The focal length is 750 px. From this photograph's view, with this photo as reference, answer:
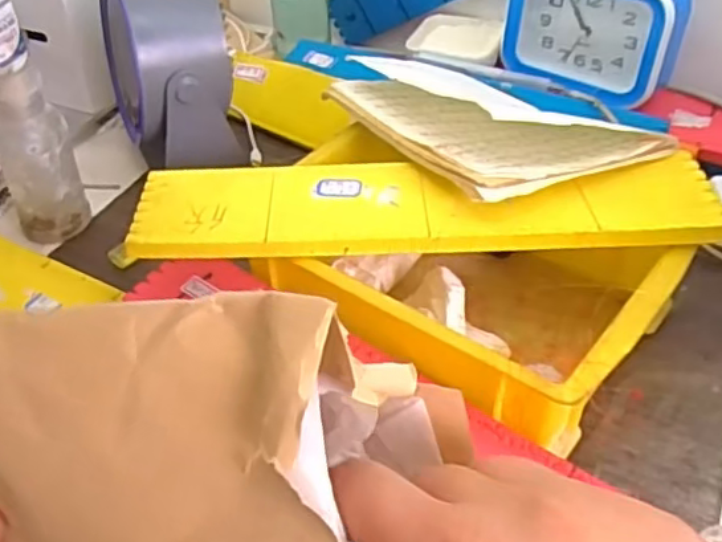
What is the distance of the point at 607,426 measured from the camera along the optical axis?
1.490 feet

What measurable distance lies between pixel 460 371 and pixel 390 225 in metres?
0.098

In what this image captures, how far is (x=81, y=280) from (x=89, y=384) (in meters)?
0.330

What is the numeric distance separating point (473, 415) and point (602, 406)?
94mm

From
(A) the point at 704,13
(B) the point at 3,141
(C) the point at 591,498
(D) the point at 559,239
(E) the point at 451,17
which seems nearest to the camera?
(C) the point at 591,498

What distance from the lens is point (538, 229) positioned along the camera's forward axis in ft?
1.461

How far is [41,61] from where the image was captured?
0.659 metres

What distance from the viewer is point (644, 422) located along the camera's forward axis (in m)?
0.455

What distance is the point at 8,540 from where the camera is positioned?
0.957ft

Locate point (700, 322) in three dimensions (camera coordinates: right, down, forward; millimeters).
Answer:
(210, 31, 507)

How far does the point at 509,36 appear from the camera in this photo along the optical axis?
682 millimetres

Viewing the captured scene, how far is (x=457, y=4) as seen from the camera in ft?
2.390

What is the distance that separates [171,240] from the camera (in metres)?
0.450

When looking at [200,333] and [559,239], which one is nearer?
[200,333]

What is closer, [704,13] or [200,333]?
[200,333]

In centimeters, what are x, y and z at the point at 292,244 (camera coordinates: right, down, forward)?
(-4.2, -1.6, 44.6)

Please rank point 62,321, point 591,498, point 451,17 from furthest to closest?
point 451,17
point 62,321
point 591,498

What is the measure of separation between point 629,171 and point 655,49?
179 mm

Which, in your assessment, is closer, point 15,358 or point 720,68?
point 15,358

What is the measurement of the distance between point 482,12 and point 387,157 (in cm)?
27.2

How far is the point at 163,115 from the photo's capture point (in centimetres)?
55.9

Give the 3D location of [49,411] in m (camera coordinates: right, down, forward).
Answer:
(-0.101, 0.046, 0.235)

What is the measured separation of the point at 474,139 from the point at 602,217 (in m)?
0.106
